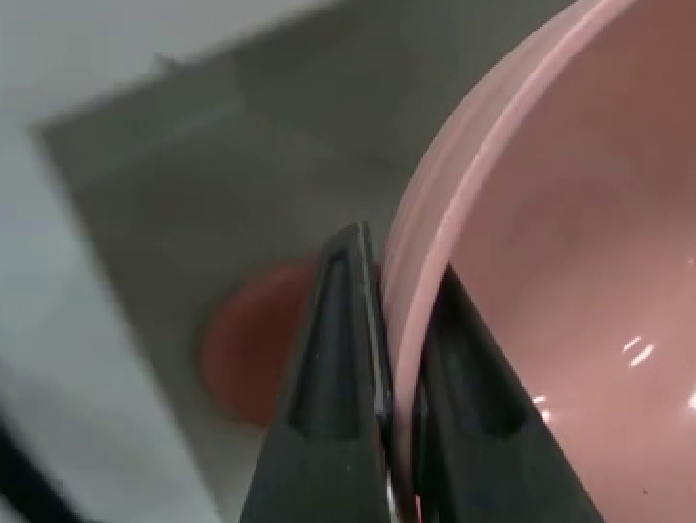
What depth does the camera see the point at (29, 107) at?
13.5 centimetres.
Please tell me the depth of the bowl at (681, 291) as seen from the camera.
15.9 centimetres.
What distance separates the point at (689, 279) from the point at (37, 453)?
18.4 centimetres.
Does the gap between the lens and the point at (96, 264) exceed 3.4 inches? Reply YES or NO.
YES.
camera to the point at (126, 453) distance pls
20.3 centimetres.
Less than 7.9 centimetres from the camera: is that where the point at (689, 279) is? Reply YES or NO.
NO.
